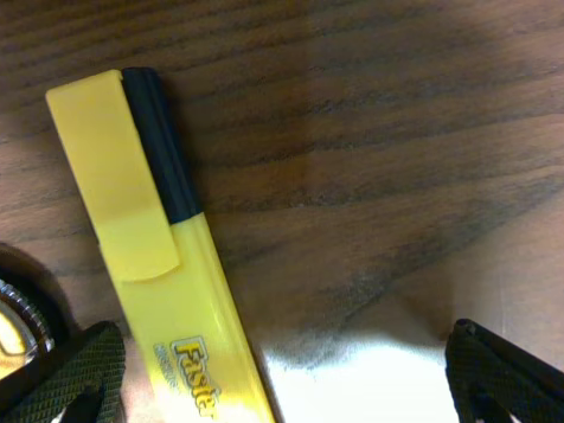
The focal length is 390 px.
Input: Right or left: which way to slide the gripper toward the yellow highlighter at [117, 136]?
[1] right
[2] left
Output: 2
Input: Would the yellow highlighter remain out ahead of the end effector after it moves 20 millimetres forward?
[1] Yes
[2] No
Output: 2
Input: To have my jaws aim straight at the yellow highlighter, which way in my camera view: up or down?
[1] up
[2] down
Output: 1
